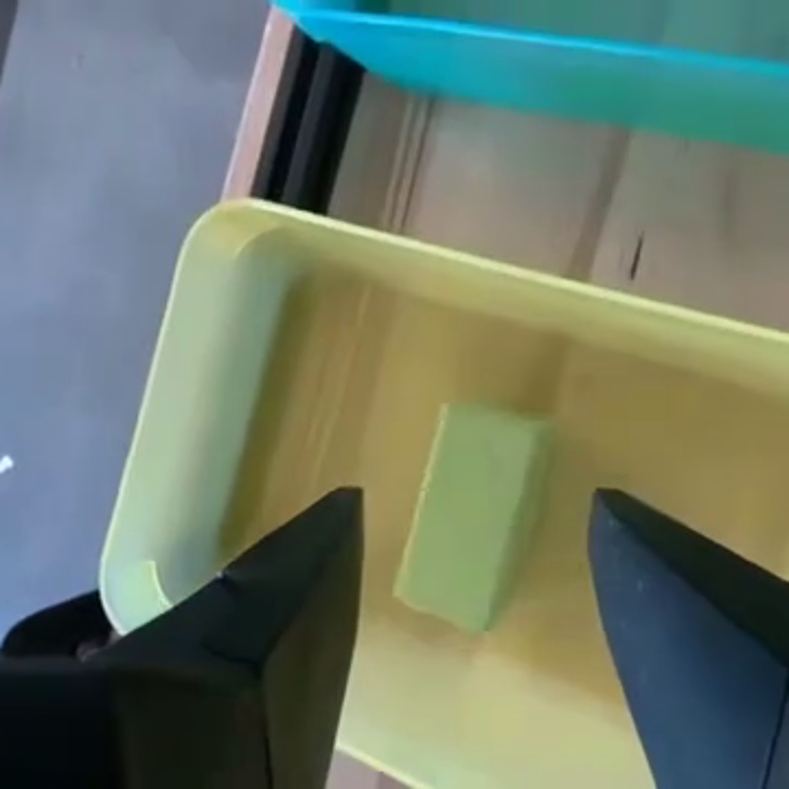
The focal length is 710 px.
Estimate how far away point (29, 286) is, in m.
1.383
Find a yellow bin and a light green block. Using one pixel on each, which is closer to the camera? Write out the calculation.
Yellow bin: pixel (342, 327), depth ≈ 24.4 cm
Light green block: pixel (470, 535), depth ≈ 20.0 cm
Comparison: 20.0 < 24.4
Answer: light green block
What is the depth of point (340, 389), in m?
0.245
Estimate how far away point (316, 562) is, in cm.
7.8
